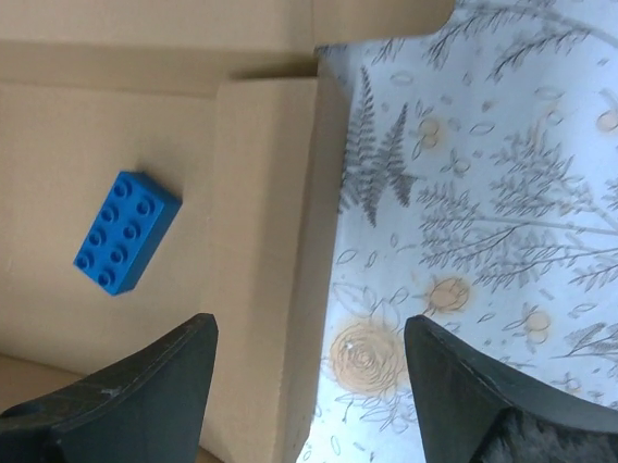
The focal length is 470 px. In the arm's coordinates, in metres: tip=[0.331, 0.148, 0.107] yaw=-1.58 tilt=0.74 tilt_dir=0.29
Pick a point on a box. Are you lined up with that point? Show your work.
Box: at (174, 89)
Spot straight below the gripper: (363, 267)
Offset right in the image ~ -0.101 m
Offset up in the image ~ 0.094 m
Image right, in the arm's axes = (cos(yaw), sin(yaw)) = (cos(-1.58), sin(-1.58)) = (-0.009, -1.000)
Image up, in the arm's axes = (-sin(yaw), cos(yaw)) = (1.000, -0.009)
Move = offset right * image right + offset up * image up = -0.101 * (-0.009, -1.000) + 0.094 * (1.000, -0.009) = (0.095, 0.100) m
Goal = tip + move = (0.331, 0.148) + (0.095, 0.100) = (0.426, 0.248) m
Length of the move = sqrt(0.095**2 + 0.100**2) = 0.138 m
Lined up (within 0.02 m)? 0.138 >= 0.02, so no
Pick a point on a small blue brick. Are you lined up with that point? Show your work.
Small blue brick: at (139, 209)
Spot straight below the gripper: (363, 267)
Offset right in the image ~ -0.117 m
Offset up in the image ~ 0.031 m
Image right, in the arm's axes = (cos(yaw), sin(yaw)) = (cos(-1.58), sin(-1.58)) = (-0.009, -1.000)
Image up, in the arm's axes = (-sin(yaw), cos(yaw)) = (1.000, -0.009)
Move = offset right * image right + offset up * image up = -0.117 * (-0.009, -1.000) + 0.031 * (1.000, -0.009) = (0.032, 0.117) m
Goal = tip + move = (0.331, 0.148) + (0.032, 0.117) = (0.363, 0.265) m
Length of the move = sqrt(0.032**2 + 0.117**2) = 0.121 m
Lined up (within 0.02 m)? 0.121 >= 0.02, so no
